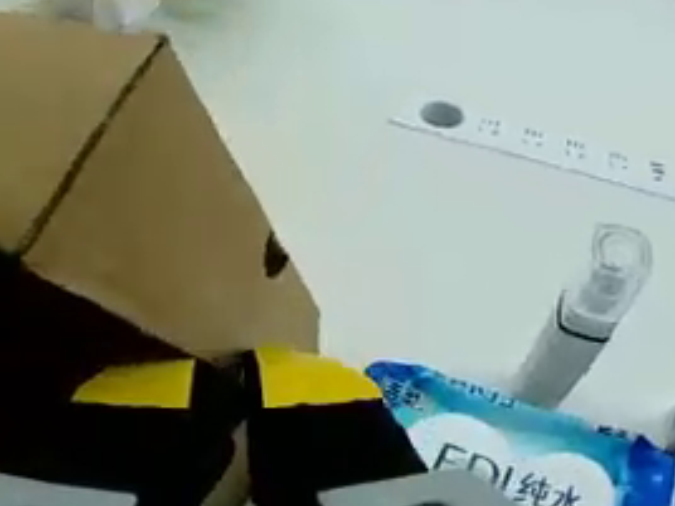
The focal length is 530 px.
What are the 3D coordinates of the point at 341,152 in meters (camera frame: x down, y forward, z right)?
(-0.082, 0.431, 0.003)

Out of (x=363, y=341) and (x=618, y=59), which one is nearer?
(x=363, y=341)

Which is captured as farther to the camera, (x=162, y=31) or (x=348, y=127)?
(x=162, y=31)

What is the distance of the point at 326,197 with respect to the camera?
0.395m

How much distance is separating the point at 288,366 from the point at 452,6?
0.661 meters

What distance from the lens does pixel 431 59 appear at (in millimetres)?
543

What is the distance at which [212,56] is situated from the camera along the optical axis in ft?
1.789

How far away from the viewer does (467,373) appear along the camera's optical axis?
0.971 ft

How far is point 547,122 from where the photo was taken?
18.35 inches

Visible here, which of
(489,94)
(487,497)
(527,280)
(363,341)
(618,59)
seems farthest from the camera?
(618,59)

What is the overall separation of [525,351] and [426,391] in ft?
0.297

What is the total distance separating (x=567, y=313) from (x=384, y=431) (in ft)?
0.526

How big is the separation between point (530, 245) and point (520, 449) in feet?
0.571

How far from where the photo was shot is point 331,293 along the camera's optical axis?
335 mm

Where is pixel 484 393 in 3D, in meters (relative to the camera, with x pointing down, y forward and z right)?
(0.069, 0.242, 0.071)

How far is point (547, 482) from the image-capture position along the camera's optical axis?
8.44 inches

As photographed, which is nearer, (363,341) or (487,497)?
(487,497)

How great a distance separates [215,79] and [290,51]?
0.316 ft

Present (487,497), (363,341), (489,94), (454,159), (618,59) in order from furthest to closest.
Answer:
1. (618,59)
2. (489,94)
3. (454,159)
4. (363,341)
5. (487,497)

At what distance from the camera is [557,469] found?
21.8cm

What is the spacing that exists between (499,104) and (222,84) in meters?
0.278

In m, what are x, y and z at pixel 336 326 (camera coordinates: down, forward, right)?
(0.044, 0.317, 0.000)

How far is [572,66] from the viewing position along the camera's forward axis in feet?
1.778
